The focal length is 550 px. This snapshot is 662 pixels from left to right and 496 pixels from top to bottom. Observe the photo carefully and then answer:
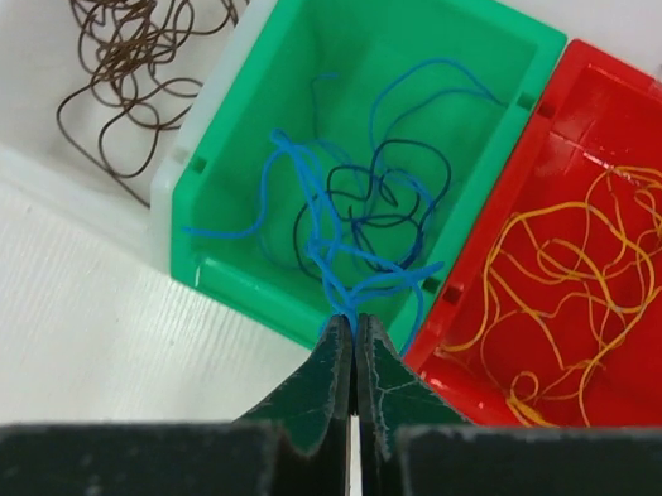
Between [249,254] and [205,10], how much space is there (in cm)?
14.4

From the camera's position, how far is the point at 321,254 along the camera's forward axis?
303 millimetres

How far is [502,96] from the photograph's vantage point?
275 mm

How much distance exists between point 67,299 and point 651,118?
0.318 meters

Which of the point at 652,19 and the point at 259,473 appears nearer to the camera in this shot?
the point at 259,473

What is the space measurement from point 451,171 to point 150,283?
0.181 metres

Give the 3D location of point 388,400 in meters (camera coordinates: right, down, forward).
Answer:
(0.009, 0.024, 0.085)

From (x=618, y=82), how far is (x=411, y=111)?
0.365 ft

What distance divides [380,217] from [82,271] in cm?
17.4

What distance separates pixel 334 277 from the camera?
0.287 meters

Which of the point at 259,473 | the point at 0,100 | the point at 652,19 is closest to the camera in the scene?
the point at 259,473

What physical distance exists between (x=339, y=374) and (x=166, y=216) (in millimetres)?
175

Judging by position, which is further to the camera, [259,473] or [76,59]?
[76,59]

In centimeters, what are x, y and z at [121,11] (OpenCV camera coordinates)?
(-11.3, -12.9, 30.6)

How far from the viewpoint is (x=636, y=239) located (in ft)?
0.947

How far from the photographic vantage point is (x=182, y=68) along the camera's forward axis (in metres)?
0.318

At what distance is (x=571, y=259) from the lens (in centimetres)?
29.2

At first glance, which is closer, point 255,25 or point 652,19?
point 255,25

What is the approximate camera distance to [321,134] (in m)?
0.313

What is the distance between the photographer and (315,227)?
0.304 m

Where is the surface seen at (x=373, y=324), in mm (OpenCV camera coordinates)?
(10, 19, 131)

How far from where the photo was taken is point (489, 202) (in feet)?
0.747

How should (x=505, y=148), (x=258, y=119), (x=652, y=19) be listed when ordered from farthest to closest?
(x=652, y=19) → (x=258, y=119) → (x=505, y=148)
